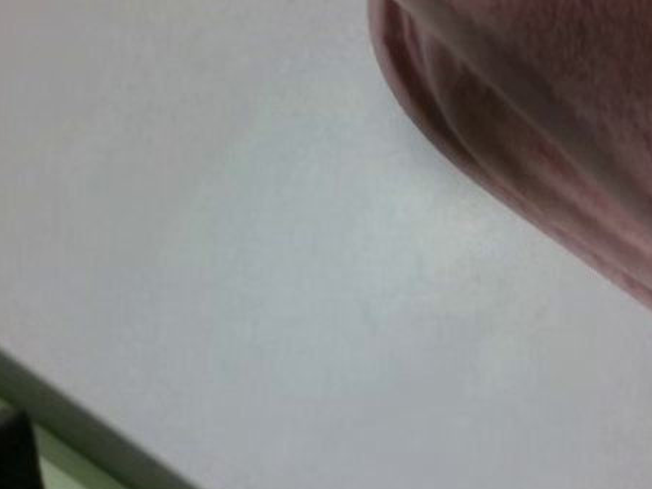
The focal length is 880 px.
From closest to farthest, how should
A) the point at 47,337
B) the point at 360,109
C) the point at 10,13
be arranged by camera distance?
the point at 360,109
the point at 10,13
the point at 47,337

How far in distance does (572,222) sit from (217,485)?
0.415 ft

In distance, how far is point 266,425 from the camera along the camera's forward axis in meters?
0.230

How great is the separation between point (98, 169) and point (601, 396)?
13.2cm

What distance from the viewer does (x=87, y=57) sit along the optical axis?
21.4 cm

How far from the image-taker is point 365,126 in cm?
19.1

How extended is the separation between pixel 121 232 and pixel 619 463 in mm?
132

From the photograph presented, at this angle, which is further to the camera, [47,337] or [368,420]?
[47,337]

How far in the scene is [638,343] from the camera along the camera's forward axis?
18.2 centimetres

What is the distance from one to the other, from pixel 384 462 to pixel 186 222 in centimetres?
7.7

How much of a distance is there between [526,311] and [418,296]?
0.080ft

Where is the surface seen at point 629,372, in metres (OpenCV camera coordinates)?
(0.064, 0.027, 0.185)

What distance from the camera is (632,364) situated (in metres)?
0.184

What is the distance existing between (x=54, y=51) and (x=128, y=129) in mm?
26

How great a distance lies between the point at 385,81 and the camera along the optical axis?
7.30 inches

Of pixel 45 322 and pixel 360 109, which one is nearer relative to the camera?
pixel 360 109

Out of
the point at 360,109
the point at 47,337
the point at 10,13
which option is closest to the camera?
the point at 360,109

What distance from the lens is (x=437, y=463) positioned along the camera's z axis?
21.2cm

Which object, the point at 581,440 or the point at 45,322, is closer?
the point at 581,440

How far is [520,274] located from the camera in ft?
0.615

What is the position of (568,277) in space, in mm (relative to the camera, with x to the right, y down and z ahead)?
(51, 7, 183)

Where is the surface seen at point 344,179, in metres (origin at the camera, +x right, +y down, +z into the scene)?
(0.004, -0.015, 0.197)

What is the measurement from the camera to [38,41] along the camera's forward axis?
0.218m
